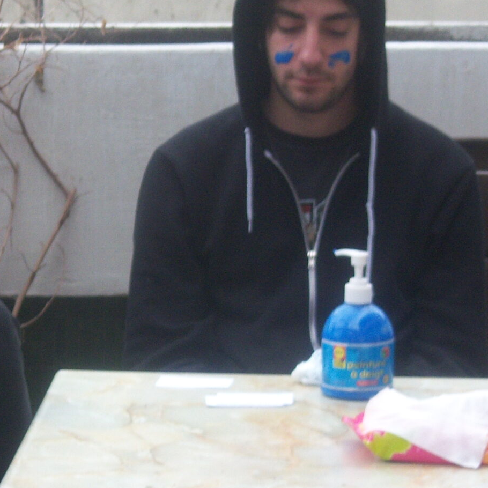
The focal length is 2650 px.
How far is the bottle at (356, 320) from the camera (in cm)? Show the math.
Endpoints: (360, 250), (357, 399)
Real size ≈ 18.4 cm
Size in pixels = sqrt((360 - 357)^2 + (399 - 250)^2) = 149 px
Distance from the camera = focal length * real size / size in pixels = 2650 * 18.4 / 149 = 327.2 cm
